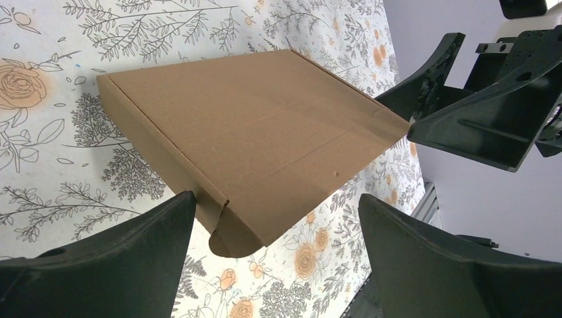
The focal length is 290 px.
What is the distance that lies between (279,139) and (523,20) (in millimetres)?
242

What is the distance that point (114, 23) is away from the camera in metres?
0.217

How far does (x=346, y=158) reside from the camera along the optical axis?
0.195 m

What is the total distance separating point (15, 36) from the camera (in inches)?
6.83

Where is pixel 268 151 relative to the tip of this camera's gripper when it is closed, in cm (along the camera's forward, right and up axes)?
(2.6, -0.6, 2.5)

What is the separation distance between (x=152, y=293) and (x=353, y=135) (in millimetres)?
170

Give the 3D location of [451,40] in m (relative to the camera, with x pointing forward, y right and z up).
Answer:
(0.284, 0.170, 0.123)

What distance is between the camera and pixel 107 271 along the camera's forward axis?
0.239ft

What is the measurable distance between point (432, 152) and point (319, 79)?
0.597 meters

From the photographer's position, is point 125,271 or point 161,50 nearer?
point 125,271

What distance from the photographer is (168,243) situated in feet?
0.366

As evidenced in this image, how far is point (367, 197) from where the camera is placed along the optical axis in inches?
5.41

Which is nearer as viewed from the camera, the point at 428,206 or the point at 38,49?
the point at 38,49

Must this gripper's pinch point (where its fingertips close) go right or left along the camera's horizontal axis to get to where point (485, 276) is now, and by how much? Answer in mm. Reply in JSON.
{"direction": "right", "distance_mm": 44}

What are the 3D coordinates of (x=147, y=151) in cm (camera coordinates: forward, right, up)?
(17.5, -8.3, 0.7)

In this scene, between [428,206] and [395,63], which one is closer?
[395,63]

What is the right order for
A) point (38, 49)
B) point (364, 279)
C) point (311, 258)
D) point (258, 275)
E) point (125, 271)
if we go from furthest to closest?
1. point (364, 279)
2. point (311, 258)
3. point (258, 275)
4. point (38, 49)
5. point (125, 271)

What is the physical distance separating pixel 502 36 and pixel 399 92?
0.320 ft

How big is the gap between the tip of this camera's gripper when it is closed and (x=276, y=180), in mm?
13

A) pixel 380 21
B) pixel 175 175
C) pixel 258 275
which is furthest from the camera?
pixel 380 21

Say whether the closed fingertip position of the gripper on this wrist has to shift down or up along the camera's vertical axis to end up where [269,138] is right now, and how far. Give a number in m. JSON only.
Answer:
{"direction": "up", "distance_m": 0.034}

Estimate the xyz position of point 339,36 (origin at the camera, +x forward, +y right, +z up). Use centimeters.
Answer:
(47.8, 9.6, 21.2)

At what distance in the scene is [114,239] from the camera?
0.276ft

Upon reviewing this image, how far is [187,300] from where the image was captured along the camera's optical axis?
0.236m

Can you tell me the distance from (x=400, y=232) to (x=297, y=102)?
15.4cm

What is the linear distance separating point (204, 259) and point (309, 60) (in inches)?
8.83

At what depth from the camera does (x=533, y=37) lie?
21.5 cm
